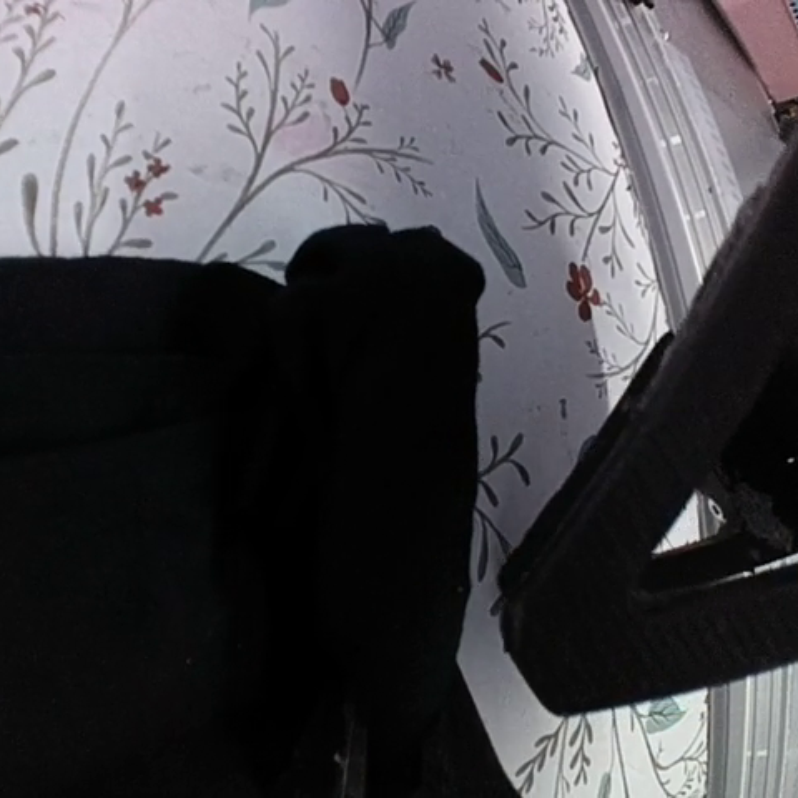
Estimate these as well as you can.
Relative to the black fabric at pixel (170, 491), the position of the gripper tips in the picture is lower.
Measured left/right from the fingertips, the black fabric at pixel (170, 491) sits 1.3 inches left.
